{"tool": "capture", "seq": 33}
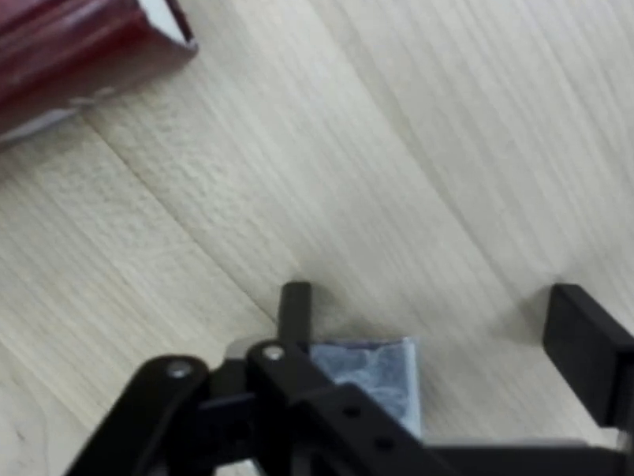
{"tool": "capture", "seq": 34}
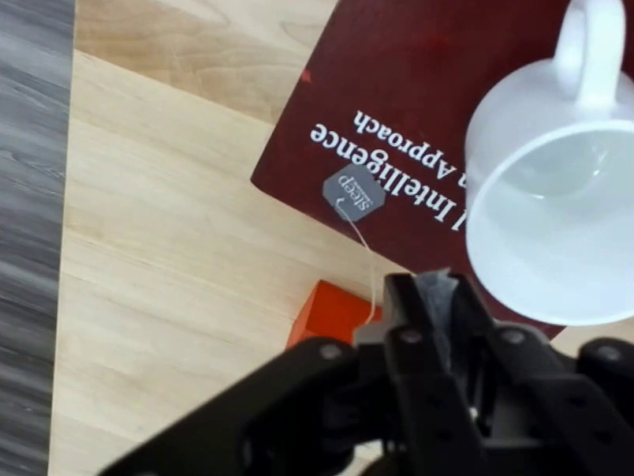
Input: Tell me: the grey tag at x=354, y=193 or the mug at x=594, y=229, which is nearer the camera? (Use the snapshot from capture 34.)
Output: the mug
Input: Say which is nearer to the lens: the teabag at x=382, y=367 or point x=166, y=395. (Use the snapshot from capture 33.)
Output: point x=166, y=395
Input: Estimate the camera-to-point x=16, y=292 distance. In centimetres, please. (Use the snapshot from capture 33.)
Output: about 16.4 cm
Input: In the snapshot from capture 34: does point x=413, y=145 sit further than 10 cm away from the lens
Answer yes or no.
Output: yes
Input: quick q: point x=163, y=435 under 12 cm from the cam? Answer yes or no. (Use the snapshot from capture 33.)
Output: yes
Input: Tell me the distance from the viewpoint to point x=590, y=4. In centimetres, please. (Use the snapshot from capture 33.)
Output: about 14.2 cm
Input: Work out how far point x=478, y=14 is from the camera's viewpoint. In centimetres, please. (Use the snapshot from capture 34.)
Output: about 24.7 cm
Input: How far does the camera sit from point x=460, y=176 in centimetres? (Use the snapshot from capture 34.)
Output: about 28.5 cm
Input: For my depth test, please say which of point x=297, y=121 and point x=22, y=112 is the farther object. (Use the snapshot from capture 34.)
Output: point x=22, y=112
